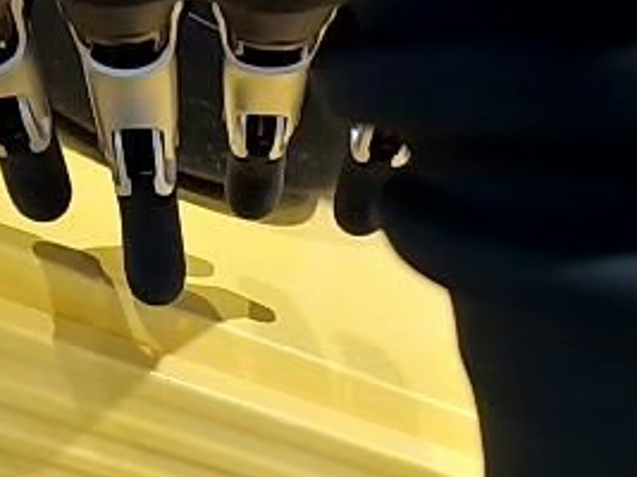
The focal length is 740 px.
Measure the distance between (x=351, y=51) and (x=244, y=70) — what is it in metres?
0.079

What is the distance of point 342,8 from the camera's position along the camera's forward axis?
7.6cm

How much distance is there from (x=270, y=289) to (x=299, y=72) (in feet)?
0.235

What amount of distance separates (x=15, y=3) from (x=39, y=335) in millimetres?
65

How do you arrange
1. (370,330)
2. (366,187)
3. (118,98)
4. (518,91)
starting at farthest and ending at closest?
(370,330)
(366,187)
(118,98)
(518,91)

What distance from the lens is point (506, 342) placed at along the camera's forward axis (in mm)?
63

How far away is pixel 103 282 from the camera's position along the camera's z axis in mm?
165

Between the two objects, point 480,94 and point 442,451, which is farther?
point 442,451

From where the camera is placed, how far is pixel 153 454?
165 millimetres

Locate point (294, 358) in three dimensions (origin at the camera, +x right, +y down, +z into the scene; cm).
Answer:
(-0.5, 2.9, 18.0)

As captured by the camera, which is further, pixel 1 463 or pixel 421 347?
pixel 421 347

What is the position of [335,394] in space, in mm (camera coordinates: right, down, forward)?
(4, 37, 180)

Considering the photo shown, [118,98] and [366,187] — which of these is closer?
[118,98]

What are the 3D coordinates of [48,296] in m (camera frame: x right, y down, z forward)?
(-0.059, 0.012, 0.159)

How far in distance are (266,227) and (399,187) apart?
0.551 feet

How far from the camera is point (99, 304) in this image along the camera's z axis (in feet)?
0.530

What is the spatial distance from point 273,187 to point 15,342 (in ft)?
0.214

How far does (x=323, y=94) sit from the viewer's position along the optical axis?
0.235 feet

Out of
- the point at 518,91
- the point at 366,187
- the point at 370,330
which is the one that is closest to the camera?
the point at 518,91

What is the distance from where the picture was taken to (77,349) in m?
0.151

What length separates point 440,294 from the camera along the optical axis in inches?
9.79

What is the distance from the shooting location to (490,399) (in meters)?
0.068

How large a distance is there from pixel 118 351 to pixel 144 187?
0.118ft
